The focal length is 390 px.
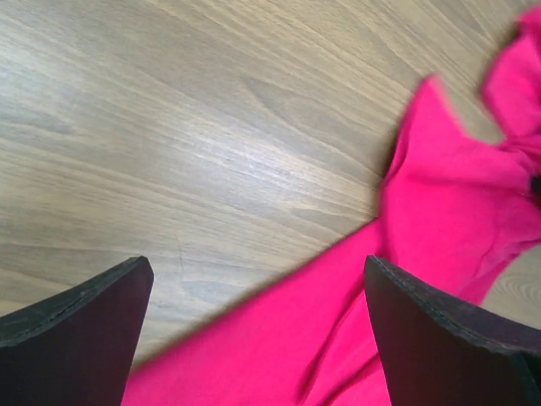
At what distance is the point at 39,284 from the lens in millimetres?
206

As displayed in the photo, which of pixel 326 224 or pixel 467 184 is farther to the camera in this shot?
pixel 467 184

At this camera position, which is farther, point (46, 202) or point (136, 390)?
point (136, 390)

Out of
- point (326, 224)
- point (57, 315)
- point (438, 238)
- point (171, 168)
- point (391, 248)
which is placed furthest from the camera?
point (438, 238)

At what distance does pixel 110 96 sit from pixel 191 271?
0.113 metres

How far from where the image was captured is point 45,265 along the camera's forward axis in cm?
20.7

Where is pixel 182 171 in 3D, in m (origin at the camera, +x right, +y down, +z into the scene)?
(-0.053, -0.019, 0.238)

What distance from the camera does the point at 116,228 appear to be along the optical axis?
8.78 inches

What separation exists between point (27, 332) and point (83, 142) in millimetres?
152

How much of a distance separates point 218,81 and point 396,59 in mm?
153

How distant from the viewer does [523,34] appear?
1.256 ft

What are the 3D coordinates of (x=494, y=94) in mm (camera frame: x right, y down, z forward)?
(213, -103, 376)

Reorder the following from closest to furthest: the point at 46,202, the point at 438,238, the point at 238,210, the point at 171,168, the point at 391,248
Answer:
the point at 46,202, the point at 171,168, the point at 238,210, the point at 391,248, the point at 438,238

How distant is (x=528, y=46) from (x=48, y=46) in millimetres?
399

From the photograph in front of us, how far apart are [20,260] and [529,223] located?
45.5cm

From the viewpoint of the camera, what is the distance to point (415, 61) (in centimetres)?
32.4

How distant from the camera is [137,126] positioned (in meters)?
0.222

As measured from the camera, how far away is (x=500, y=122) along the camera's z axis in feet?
1.285

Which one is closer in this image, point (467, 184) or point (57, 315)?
point (57, 315)

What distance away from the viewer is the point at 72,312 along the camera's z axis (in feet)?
0.304

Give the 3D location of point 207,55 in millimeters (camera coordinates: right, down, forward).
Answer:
(-37, -87, 237)

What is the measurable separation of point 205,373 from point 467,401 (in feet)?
0.714

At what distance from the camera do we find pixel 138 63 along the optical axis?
0.717ft
